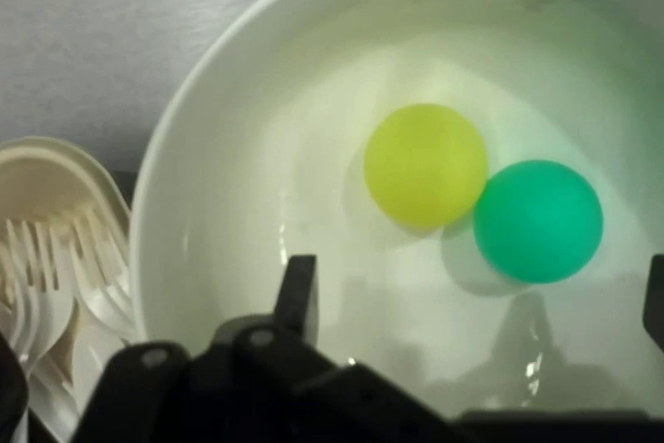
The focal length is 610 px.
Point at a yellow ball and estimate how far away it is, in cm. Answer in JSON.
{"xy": [425, 165], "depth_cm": 19.2}
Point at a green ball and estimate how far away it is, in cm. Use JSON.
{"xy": [538, 222], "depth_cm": 18.7}
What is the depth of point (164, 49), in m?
0.226
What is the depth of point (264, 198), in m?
0.207
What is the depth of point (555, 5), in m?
0.163
